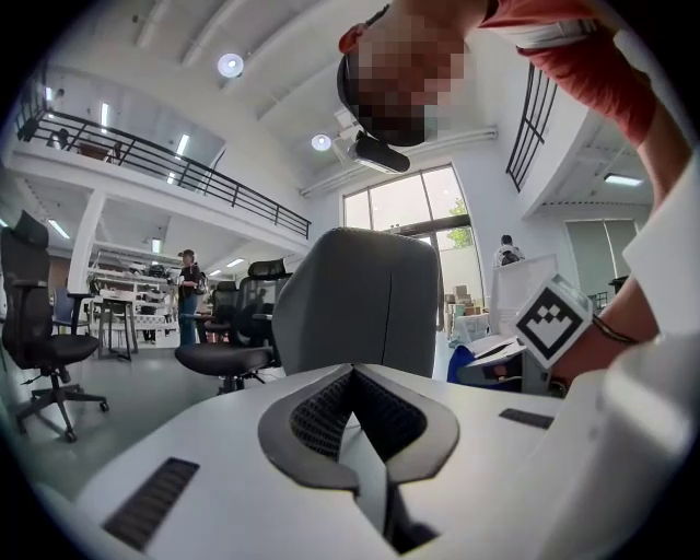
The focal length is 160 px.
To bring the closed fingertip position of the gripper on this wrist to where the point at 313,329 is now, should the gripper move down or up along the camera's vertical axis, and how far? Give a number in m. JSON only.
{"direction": "down", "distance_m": 0.033}

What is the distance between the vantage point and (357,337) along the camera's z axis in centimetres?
31.5

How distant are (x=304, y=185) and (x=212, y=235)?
11.333 feet

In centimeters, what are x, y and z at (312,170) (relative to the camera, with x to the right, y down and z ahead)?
(-138.3, -412.0, 534.4)

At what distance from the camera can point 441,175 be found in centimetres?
380.9

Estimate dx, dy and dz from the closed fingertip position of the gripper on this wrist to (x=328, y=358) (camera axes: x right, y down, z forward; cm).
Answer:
(-4.9, 9.3, 19.0)

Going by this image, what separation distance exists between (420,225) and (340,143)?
3463mm

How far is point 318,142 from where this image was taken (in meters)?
3.525

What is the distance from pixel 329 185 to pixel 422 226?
314.3cm

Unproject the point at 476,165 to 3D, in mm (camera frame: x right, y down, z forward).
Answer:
(3280, -3026, 3151)

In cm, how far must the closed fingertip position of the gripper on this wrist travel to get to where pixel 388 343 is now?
25.7

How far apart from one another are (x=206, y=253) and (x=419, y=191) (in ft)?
21.377

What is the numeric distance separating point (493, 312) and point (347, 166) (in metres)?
5.383

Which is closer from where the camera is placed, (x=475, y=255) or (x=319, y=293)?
(x=319, y=293)

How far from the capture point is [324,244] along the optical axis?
0.285 m

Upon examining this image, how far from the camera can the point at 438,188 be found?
383.8 centimetres

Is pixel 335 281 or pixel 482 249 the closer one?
pixel 335 281

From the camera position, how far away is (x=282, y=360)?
0.323 meters

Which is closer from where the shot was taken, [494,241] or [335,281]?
[335,281]

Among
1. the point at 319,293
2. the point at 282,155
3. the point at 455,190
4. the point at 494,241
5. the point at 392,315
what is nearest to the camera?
the point at 319,293

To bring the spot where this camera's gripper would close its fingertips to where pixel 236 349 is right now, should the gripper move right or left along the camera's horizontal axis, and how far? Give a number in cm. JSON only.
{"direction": "left", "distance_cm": 60.0}

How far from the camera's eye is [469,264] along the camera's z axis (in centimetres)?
341.8

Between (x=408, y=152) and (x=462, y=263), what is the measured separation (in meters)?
3.224

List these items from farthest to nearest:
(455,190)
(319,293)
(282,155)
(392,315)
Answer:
(282,155) > (455,190) > (392,315) > (319,293)

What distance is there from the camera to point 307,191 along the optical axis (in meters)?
5.134

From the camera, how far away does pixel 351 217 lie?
16.459 feet

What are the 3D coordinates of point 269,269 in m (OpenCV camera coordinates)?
(-0.653, -0.100, 1.270)
